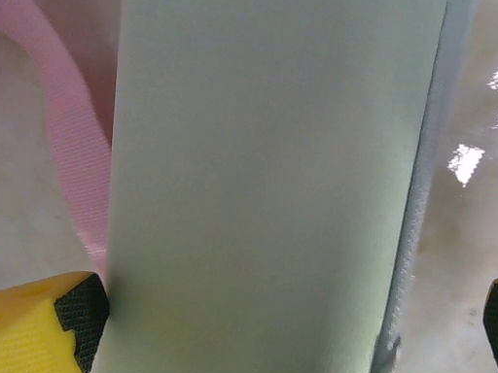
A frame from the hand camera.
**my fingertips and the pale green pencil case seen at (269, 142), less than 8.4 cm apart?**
yes

